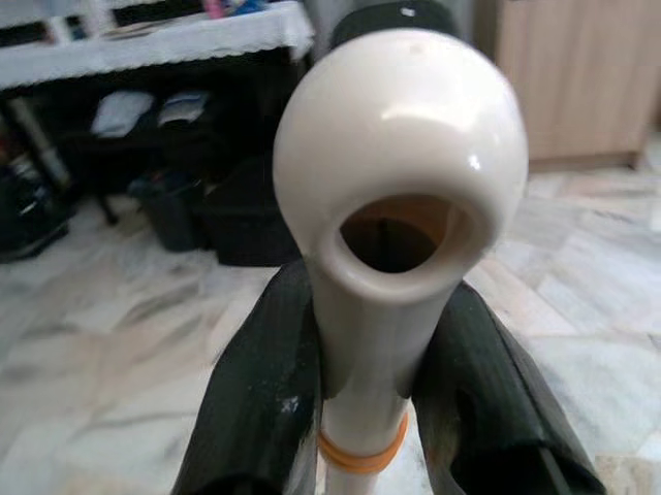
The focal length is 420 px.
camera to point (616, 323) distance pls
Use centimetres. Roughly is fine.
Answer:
Roughly 103 cm.
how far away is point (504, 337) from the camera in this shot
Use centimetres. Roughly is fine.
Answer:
7 cm, roughly.
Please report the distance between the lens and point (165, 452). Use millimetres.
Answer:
Close to 920 mm.
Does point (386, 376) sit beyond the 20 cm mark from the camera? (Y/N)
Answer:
N
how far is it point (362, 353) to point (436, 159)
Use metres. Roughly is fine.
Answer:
0.03 m or so.
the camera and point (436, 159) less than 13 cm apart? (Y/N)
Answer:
Y
